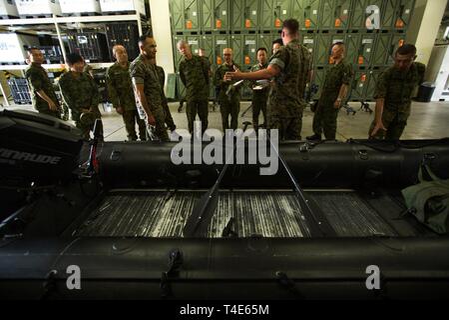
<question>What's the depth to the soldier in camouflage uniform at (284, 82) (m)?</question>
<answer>2.98 m.</answer>
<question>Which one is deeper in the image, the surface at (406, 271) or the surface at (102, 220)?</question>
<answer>Farther: the surface at (102, 220)</answer>
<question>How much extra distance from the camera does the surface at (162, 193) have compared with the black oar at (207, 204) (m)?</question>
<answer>It's 0.80 m farther away.</answer>
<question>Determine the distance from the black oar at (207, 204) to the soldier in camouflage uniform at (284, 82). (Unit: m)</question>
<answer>Close to 1.84 m.</answer>
